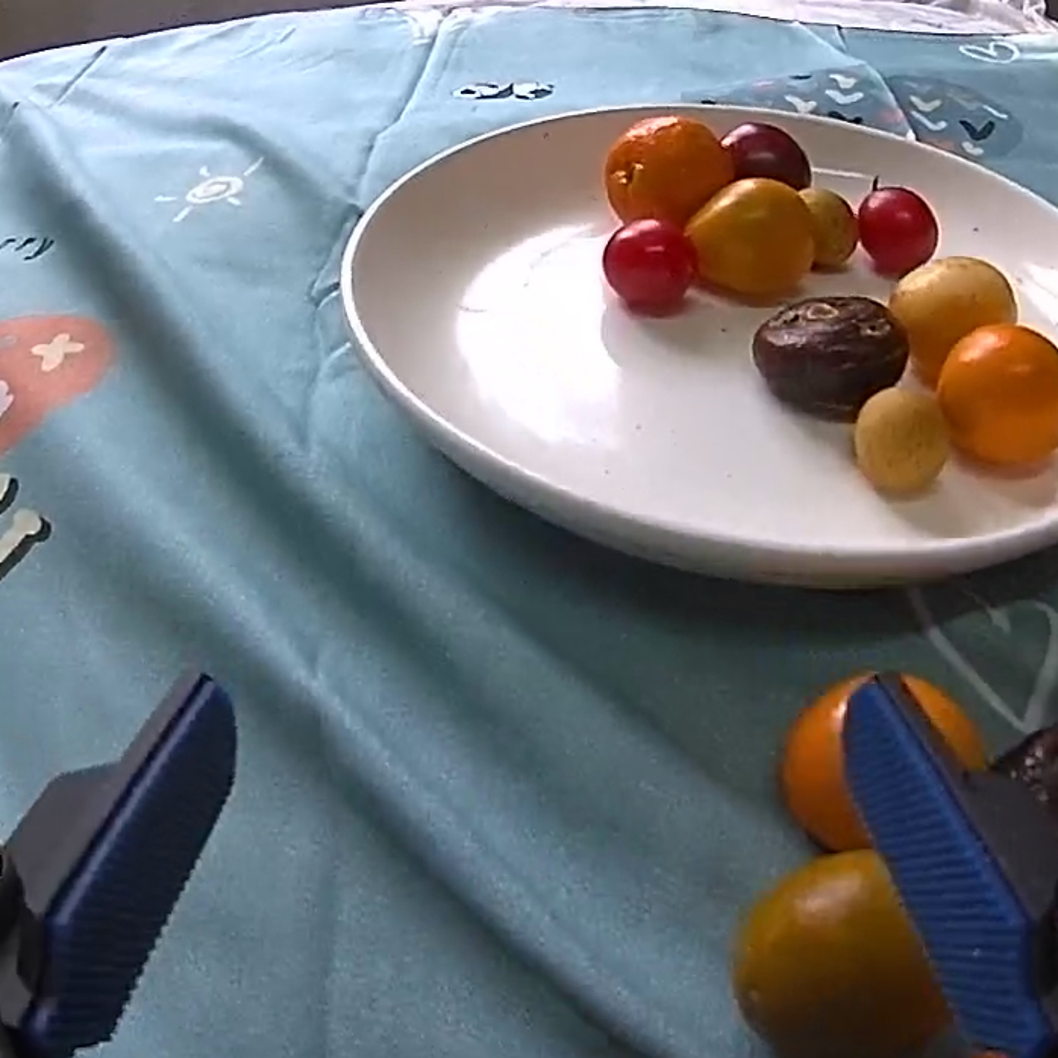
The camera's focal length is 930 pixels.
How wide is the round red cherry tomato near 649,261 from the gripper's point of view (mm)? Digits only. 29
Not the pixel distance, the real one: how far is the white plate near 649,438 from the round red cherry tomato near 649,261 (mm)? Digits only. 65
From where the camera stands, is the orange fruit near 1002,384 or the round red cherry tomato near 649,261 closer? orange fruit
